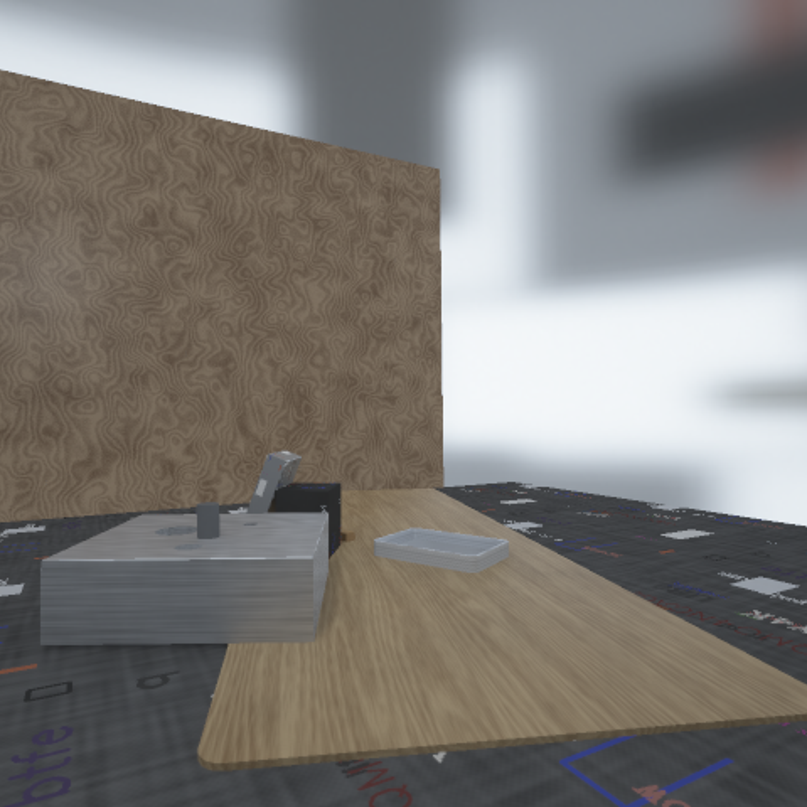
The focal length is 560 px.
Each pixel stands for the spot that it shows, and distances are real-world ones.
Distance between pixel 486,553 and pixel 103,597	22.2 centimeters
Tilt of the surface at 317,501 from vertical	0°
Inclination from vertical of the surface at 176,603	0°
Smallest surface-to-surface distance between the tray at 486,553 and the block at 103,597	4.7 centimeters
